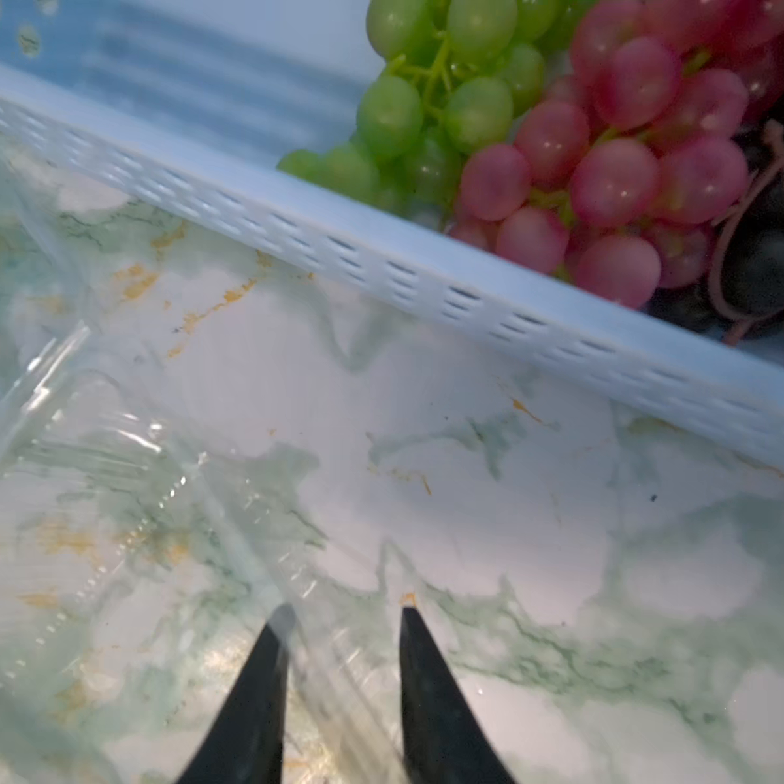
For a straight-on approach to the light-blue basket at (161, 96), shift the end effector 6.9 cm left and 10.6 cm up.
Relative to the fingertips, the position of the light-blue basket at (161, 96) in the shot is higher.
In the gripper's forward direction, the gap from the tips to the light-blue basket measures 13.7 cm.
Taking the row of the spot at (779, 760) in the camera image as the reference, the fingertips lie above it.
